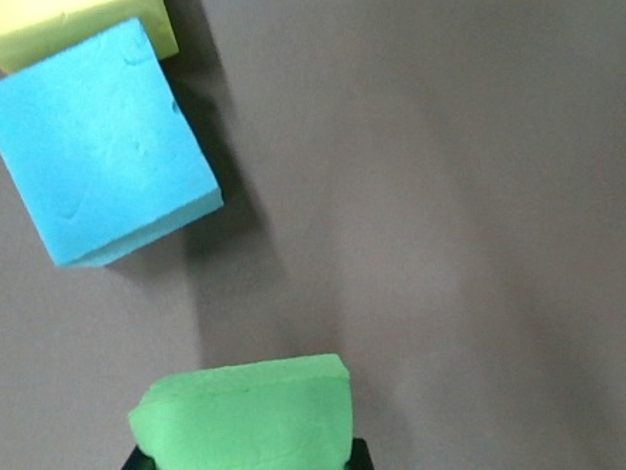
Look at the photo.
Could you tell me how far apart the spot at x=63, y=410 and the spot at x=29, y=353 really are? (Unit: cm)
About 2.8 centimeters apart.
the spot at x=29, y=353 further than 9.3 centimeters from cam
yes
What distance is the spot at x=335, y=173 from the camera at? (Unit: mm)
I'd say 243 millimeters.
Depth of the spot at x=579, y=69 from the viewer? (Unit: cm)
25.7 centimeters.
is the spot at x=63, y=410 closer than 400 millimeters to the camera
yes
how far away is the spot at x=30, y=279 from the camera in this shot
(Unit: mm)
Looks like 226 millimeters.
